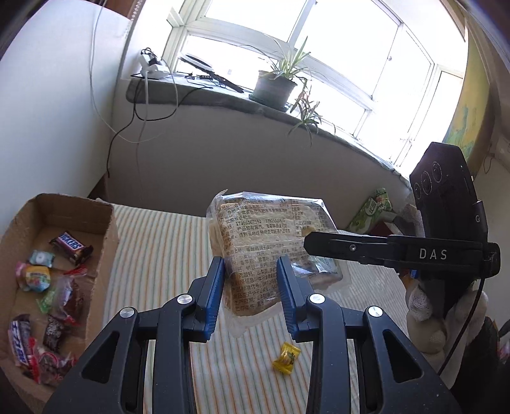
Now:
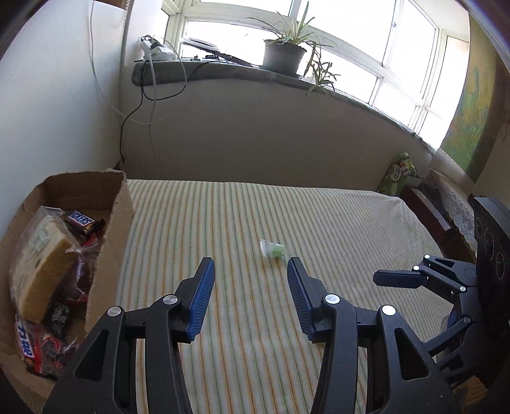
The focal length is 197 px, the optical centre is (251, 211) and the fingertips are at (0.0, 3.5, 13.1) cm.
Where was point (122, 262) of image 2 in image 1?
[108, 288]
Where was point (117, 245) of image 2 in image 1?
[105, 273]
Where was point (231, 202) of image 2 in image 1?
[207, 240]
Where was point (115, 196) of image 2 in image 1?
[105, 229]
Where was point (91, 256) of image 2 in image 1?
[81, 279]
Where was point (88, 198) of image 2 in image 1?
[78, 221]
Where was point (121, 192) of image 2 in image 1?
[110, 225]
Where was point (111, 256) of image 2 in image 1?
[100, 282]
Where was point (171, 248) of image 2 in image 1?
[152, 281]
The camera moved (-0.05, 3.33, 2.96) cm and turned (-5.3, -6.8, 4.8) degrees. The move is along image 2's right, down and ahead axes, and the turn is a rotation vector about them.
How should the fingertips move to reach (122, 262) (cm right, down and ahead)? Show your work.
Same point in image 1: (108, 288)
Lens distortion: too large to triangulate
Estimated depth ~ 18.4 cm
Right of the camera ~ -14.7 cm
Down from the camera ~ 5.7 cm
From the fingertips = (right, down, depth) - fingertips = (-14.7, 5.7, 18.4) - (0.0, 3.5, 13.1) = (-14.7, 2.2, 5.3) cm
Would closing now pinch that exact spot? no
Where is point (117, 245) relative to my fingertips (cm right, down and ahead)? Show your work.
Same point in image 1: (105, 273)
Lens distortion: too large to triangulate
Estimated depth ~ 16.8 cm
Right of the camera ~ -13.9 cm
Down from the camera ~ 3.5 cm
From the fingertips = (right, down, depth) - fingertips = (-13.9, 3.5, 16.8) - (0.0, 3.5, 13.1) = (-13.9, 0.0, 3.7) cm
Would closing now pinch that exact spot? no
